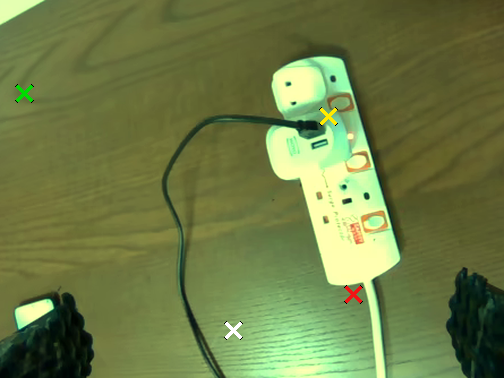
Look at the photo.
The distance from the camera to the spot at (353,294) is 13.5 inches.
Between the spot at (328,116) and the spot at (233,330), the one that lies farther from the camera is the spot at (233,330).
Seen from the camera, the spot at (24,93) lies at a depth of 19.4 inches.
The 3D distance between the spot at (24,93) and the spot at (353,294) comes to 19.0 inches.
